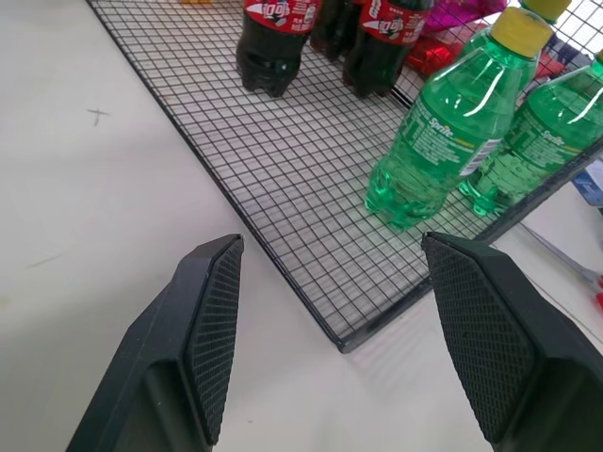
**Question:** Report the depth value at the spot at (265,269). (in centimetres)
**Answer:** about 25.2 cm

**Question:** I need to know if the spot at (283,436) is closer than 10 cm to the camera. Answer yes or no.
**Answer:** no

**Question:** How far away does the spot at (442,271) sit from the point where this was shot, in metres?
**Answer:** about 0.094 m

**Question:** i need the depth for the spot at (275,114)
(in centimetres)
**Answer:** about 36.2 cm

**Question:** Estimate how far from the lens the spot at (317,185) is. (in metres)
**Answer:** about 0.317 m

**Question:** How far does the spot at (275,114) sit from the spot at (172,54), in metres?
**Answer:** about 0.123 m

